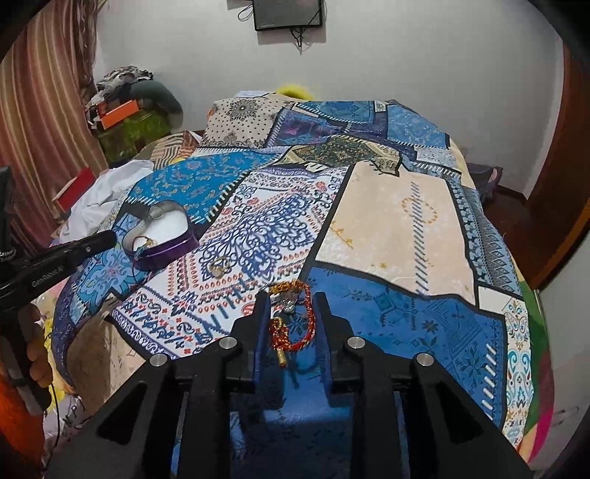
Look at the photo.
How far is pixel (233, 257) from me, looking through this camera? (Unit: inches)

7.9 in.

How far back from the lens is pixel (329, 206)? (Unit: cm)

24.3 cm.

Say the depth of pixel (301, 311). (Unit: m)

0.156 m.

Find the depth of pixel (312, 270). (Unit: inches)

7.3 in.

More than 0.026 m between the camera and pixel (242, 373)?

Yep.

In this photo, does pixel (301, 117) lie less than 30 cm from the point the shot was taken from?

Nope.

